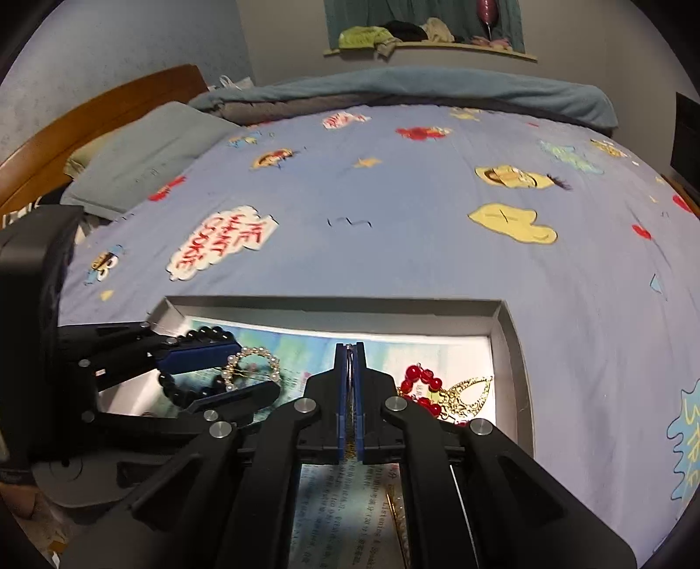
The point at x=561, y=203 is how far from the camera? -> 257 millimetres
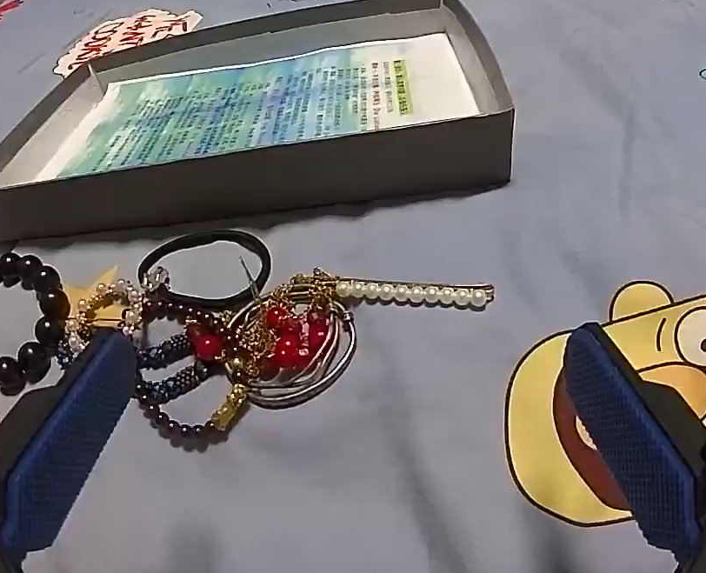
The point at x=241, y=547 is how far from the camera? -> 156 millimetres
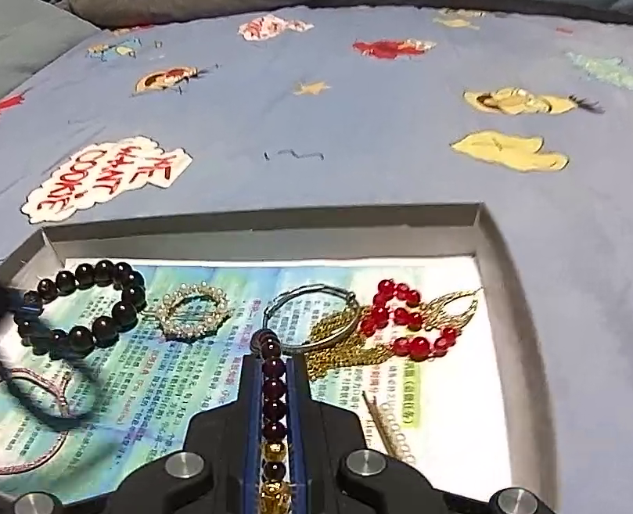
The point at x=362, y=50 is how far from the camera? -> 686 millimetres
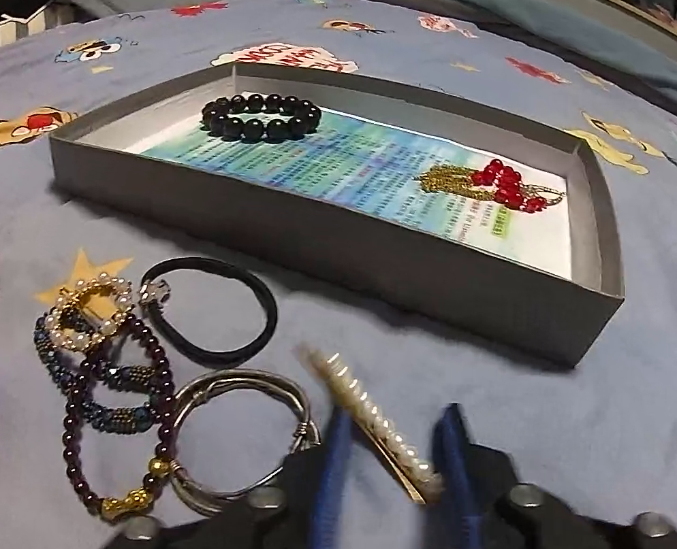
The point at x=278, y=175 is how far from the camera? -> 229 millimetres
